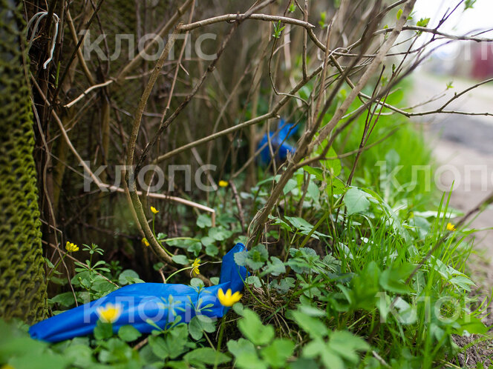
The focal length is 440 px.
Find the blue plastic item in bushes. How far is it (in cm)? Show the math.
Location: (146, 304)
Edge pixels: (30, 334), (246, 278)
Size in the image = √((246 - 30)² + (334 - 278)²) = 223 px
True size ≈ 25.0 cm
Distance = focal length × true size / size in the image = 440 × 25.0 / 223 = 49.3 cm
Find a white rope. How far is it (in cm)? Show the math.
Location: (36, 27)
Edge pixels: (40, 12), (47, 67)
Size in the image = √((47 - 40)² + (67 - 12)²) = 55 px
True size ≈ 7.0 cm
Distance = focal length × true size / size in the image = 440 × 7.0 / 55 = 56.0 cm
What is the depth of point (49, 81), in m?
0.604
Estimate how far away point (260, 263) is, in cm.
50.5
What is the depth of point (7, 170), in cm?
44.2
